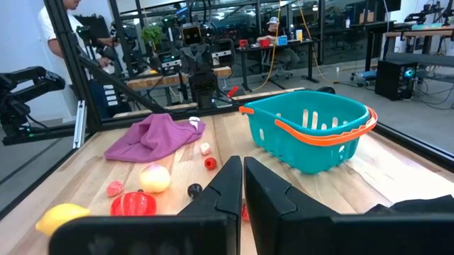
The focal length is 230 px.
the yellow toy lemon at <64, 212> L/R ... left
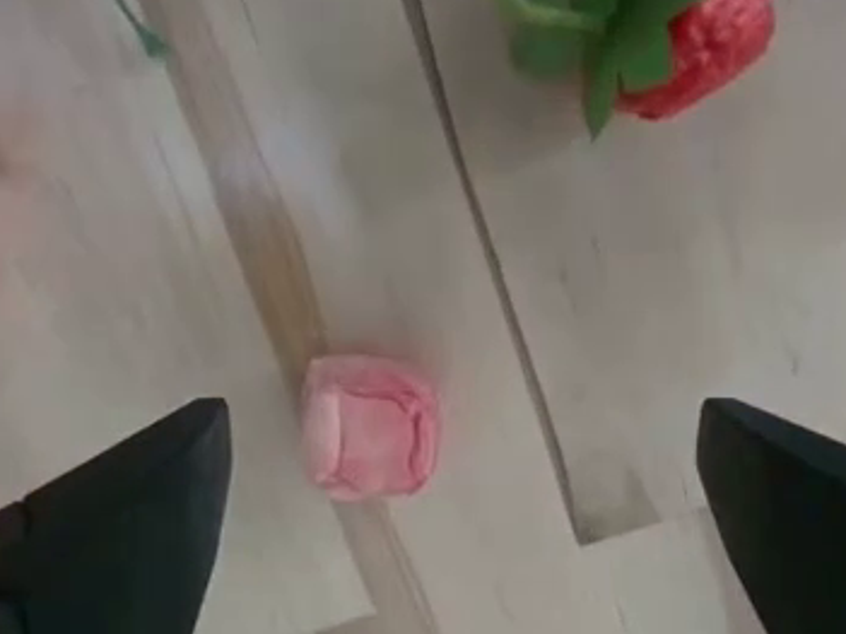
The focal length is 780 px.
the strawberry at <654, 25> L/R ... right
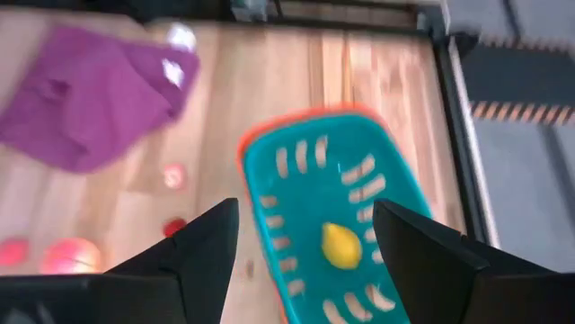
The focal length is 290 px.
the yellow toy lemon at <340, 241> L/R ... right
